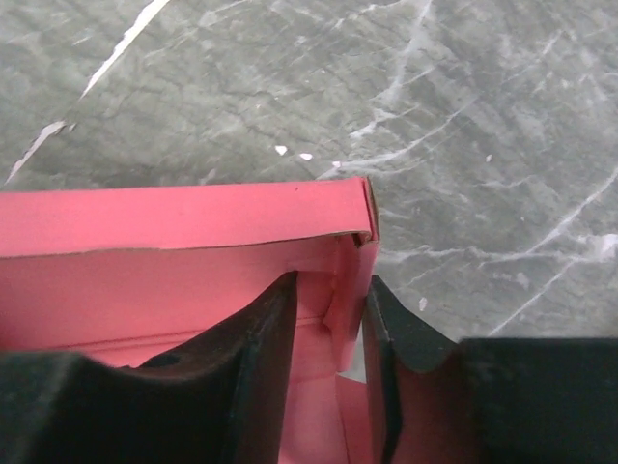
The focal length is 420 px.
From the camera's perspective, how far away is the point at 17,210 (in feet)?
0.36

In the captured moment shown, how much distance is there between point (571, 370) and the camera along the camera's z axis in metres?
0.03

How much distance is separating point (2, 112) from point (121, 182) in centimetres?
4.5

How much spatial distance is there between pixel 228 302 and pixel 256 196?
0.177 feet

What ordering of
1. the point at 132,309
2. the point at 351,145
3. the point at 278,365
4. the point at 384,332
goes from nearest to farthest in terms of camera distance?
the point at 384,332
the point at 278,365
the point at 132,309
the point at 351,145

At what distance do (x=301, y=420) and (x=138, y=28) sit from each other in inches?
6.22

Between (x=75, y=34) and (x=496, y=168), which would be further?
(x=496, y=168)

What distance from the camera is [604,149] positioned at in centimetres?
20.4

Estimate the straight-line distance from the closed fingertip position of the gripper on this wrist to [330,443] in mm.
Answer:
58

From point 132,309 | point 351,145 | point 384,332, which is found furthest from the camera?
point 351,145

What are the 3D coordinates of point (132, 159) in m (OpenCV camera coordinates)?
(-0.067, -0.027, 0.166)

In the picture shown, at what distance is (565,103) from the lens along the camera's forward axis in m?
0.20

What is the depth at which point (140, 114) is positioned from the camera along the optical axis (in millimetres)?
165

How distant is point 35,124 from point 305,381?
136 millimetres

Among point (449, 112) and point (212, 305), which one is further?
point (449, 112)

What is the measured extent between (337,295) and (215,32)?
113 mm

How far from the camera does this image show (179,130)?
0.551ft

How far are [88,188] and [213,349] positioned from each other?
11.2 cm

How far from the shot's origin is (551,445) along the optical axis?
1.08 inches

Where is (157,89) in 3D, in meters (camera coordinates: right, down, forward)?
(-0.058, -0.055, 0.166)

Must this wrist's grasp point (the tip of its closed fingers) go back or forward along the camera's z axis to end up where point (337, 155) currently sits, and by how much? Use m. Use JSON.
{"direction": "forward", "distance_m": 0.030}

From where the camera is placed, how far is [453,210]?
190 mm

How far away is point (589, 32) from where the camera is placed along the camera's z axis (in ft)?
0.65

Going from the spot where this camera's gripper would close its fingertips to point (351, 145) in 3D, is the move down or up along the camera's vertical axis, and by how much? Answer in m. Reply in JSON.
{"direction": "up", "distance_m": 0.055}

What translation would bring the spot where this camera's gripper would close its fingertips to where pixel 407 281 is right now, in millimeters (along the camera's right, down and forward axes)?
(38, 5, 39)

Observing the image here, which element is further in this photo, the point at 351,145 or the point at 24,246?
the point at 351,145

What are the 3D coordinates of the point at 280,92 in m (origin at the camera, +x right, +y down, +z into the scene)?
(-0.011, -0.057, 0.174)
